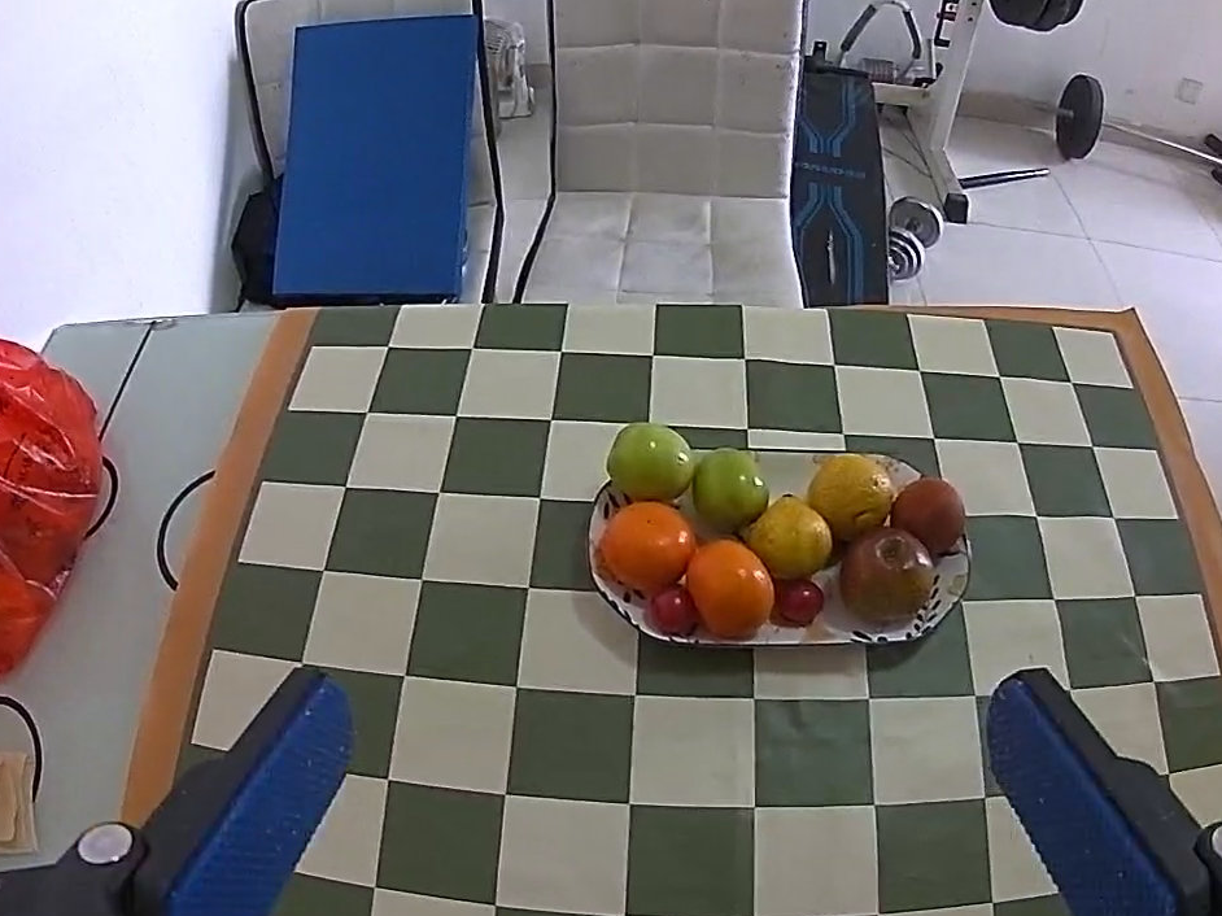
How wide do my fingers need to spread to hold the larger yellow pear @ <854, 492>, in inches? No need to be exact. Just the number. 2
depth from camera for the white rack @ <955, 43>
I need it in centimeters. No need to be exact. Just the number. 184
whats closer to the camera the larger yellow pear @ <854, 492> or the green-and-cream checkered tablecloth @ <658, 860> green-and-cream checkered tablecloth
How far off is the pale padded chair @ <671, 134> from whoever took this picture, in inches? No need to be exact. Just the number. 47
